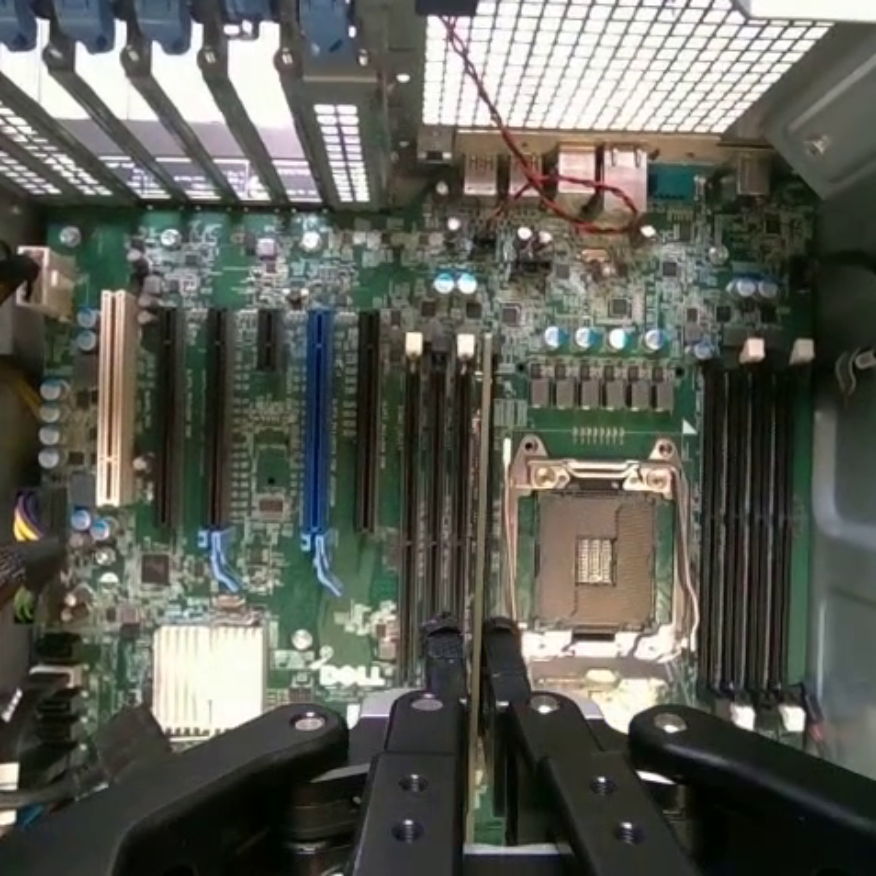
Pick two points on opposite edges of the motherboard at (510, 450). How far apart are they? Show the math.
Real span ≈ 31.7 cm
Edges: (42, 468), (806, 439)
Span in the image = √((806 - 42)² + (468 - 439)²) = 765 px
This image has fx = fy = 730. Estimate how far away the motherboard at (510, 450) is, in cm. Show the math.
Distance = focal length × real span / span in the image = 730 × 31.7 / 765 = 30.2 cm
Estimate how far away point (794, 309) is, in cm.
30.4
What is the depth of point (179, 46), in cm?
18.7
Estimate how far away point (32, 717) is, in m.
0.271
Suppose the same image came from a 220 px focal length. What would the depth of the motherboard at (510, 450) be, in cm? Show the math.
Distance = focal length × real span / span in the image = 220 × 31.7 / 765 = 9.1 cm
